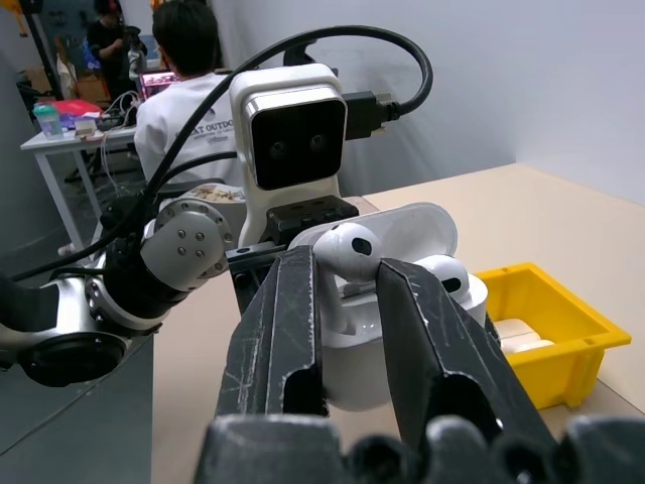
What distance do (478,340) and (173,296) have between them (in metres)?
0.27

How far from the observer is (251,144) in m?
0.16

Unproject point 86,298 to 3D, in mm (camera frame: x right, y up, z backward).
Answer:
(-170, -42, -291)

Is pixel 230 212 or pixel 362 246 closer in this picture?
pixel 362 246

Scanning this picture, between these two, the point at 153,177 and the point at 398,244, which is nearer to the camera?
the point at 398,244

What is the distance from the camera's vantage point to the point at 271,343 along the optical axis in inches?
2.46

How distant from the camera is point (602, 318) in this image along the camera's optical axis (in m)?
0.32

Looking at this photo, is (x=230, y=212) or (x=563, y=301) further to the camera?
(x=563, y=301)

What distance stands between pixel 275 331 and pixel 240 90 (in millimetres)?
126

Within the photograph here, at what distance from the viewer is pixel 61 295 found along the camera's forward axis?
0.29 metres

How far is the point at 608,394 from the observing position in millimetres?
328

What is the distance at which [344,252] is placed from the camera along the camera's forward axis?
0.322 ft

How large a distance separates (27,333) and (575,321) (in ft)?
1.42

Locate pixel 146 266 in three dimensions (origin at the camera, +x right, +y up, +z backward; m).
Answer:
(-0.116, -0.017, -0.272)

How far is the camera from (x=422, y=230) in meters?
0.15

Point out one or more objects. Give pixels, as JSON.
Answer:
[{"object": "person", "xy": [190, 59]}, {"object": "earbuds", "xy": [442, 277]}]

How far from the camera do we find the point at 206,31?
3.387 ft
